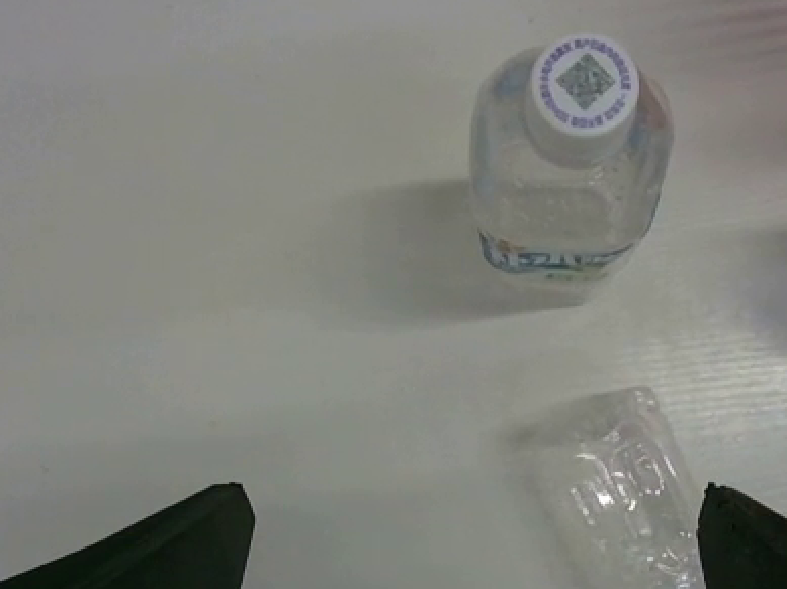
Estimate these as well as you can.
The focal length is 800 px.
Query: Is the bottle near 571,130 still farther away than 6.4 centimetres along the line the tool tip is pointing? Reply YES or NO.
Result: YES
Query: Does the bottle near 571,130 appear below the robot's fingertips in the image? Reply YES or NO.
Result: NO
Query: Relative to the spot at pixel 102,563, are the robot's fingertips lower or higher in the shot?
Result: higher
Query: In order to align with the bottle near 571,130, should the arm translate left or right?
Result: right
